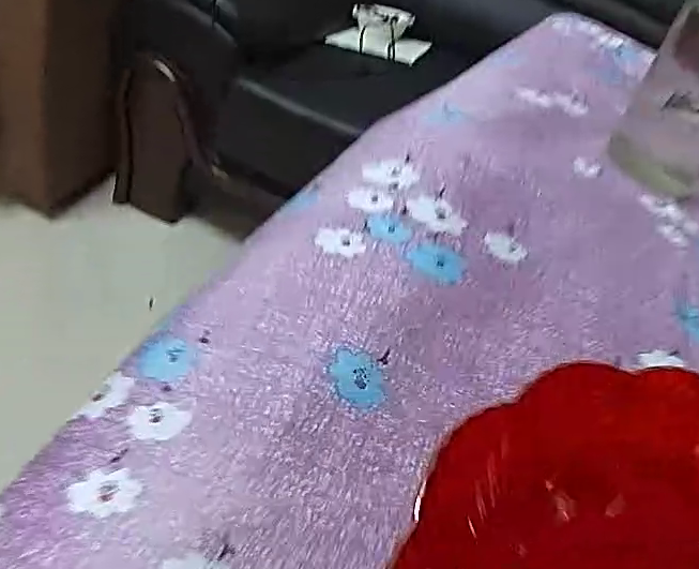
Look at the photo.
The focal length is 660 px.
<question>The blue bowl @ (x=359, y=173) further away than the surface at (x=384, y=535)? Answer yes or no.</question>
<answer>I don't see the blue bowl anywhere in the frame.</answer>
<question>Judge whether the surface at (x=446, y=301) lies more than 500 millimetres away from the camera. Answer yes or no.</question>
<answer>no</answer>
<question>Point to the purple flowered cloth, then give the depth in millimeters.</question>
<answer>(x=303, y=370), 223 millimetres</answer>
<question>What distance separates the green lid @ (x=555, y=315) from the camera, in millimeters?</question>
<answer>I can't spot any green lid.</answer>
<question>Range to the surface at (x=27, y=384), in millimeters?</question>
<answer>Roughly 1058 millimetres from the viewpoint.</answer>
